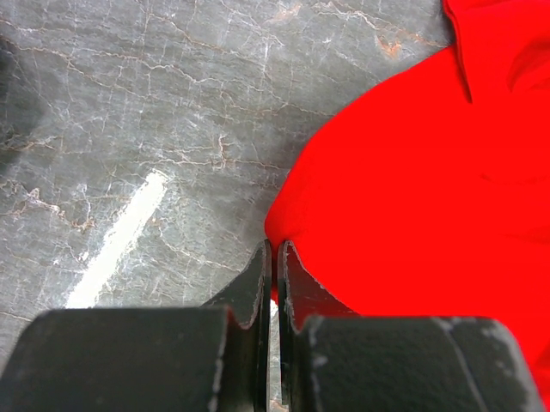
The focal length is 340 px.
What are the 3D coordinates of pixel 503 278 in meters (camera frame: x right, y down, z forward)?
(0.173, 0.055, 0.258)

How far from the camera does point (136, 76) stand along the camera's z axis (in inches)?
7.90

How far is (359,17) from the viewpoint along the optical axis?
23.0 centimetres

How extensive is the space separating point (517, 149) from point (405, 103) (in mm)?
96

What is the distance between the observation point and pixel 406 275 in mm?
241

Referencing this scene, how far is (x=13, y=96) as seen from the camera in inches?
7.36

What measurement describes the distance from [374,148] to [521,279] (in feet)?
0.529

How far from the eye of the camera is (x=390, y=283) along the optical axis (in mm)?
239

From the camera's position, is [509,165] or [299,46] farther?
[509,165]

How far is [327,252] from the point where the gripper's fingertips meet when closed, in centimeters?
8.7

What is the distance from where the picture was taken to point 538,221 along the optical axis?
25.7cm

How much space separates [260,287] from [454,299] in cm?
21.6

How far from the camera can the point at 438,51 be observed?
0.806ft

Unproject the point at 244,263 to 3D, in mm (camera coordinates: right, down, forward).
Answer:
(-23, 37, 221)

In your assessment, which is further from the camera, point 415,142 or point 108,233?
point 415,142

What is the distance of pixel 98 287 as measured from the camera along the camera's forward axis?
0.202 meters

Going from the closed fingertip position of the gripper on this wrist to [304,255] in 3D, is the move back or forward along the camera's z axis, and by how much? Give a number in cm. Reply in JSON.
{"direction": "forward", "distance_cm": 7.3}

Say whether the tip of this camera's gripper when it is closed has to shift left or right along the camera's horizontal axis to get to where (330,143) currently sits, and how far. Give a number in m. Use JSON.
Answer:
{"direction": "right", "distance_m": 0.035}

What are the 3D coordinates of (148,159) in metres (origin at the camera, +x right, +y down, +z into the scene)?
(-0.080, -0.029, 0.205)

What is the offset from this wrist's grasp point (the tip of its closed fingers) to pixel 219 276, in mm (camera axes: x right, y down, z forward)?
(-37, 26, 69)

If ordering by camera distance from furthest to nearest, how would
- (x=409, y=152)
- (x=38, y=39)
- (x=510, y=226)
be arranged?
1. (x=510, y=226)
2. (x=409, y=152)
3. (x=38, y=39)

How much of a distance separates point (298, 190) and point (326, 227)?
3.3 cm

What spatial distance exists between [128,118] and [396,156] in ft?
0.575

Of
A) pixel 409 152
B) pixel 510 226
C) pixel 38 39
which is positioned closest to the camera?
pixel 38 39

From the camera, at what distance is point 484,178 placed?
0.247 metres

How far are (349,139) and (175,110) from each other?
113 mm
